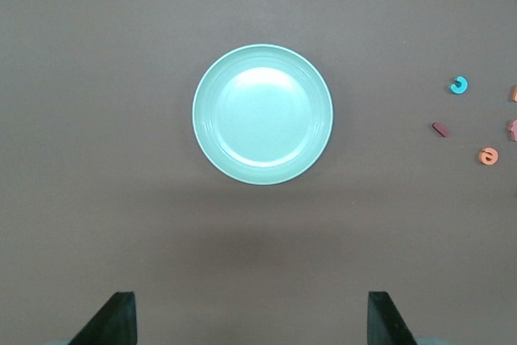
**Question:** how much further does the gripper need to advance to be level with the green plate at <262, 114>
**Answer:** about 0.416 meters

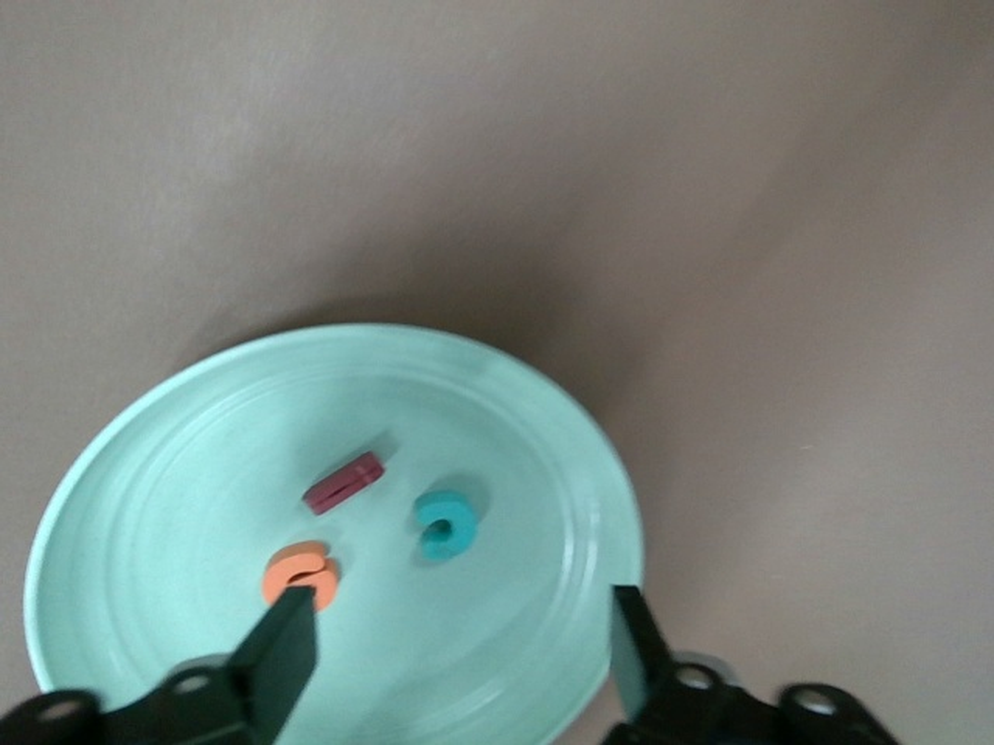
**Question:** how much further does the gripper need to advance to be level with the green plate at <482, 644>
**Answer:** about 0.066 meters

